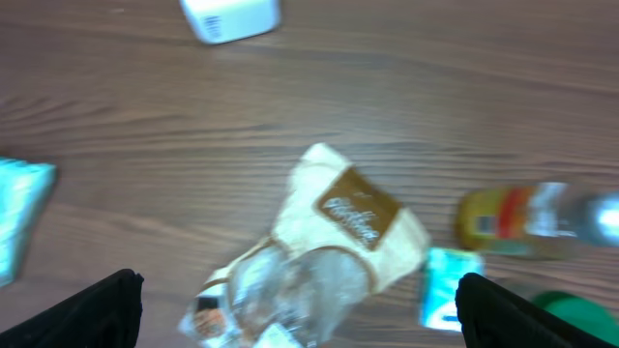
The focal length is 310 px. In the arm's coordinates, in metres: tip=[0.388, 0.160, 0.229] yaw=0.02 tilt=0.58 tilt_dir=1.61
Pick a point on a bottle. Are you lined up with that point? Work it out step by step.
Bottle: pixel (543, 220)
Going straight down, the gripper lands at: (309, 242)
Error right in the image ≈ 0.155 m
Error up in the image ≈ 0.021 m
Image right, in the arm's axes = (cos(yaw), sin(yaw)) = (cos(0.02), sin(0.02)) = (1.000, 0.020)
Image up, in the arm's axes = (-sin(yaw), cos(yaw)) = (-0.020, 1.000)
Move = error right × image right + error up × image up = 0.155 × (1.000, 0.020) + 0.021 × (-0.020, 1.000) = (0.155, 0.024) m
Goal = tip + move = (0.388, 0.160) + (0.155, 0.024) = (0.543, 0.184) m
Distance to move = √(0.155² + 0.024²) = 0.157 m
Lined up (within 0.02 m)? 0.157 ≥ 0.02, so no
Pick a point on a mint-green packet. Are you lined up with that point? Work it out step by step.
Mint-green packet: pixel (26, 179)
Going straight down, the gripper lands at: (309, 242)
Error right in the image ≈ -0.290 m
Error up in the image ≈ 0.058 m
Image right, in the arm's axes = (cos(yaw), sin(yaw)) = (cos(0.02), sin(0.02)) = (1.000, 0.020)
Image up, in the arm's axes = (-sin(yaw), cos(yaw)) = (-0.020, 1.000)
Move = error right × image right + error up × image up = -0.290 × (1.000, 0.020) + 0.058 × (-0.020, 1.000) = (-0.291, 0.052) m
Goal = tip + move = (0.388, 0.160) + (-0.291, 0.052) = (0.097, 0.212) m
Distance to move = √((-0.291)² + 0.052²) = 0.296 m
Lined up (within 0.02 m)? 0.296 ≥ 0.02, so no
